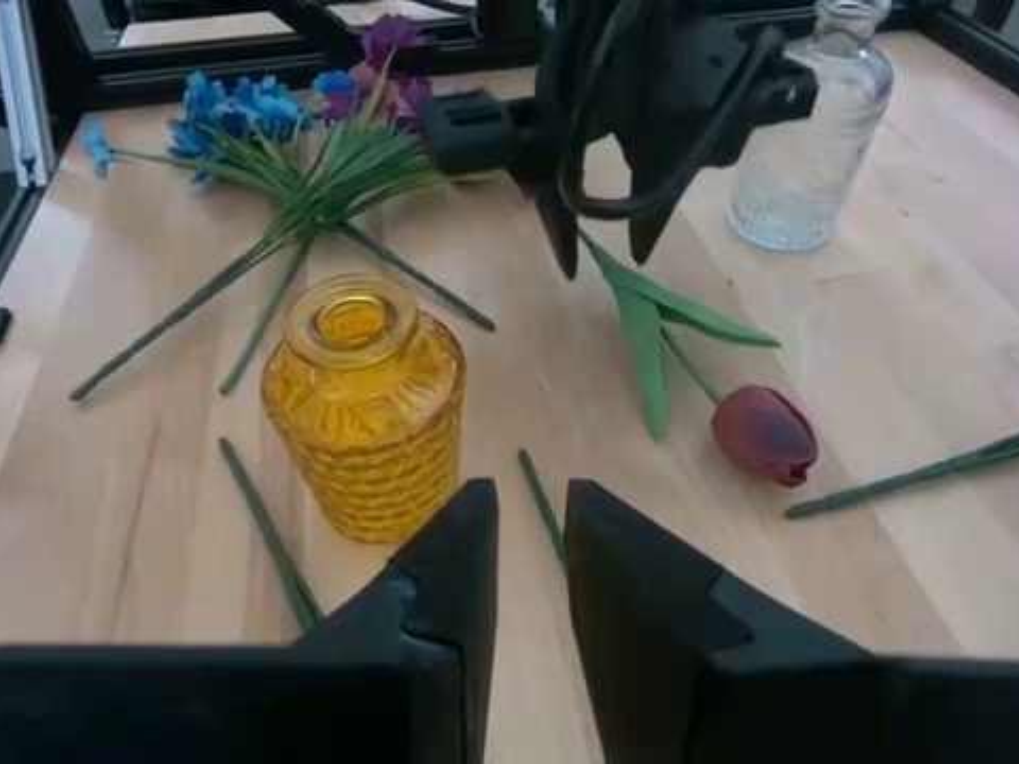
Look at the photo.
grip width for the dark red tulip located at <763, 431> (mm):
45
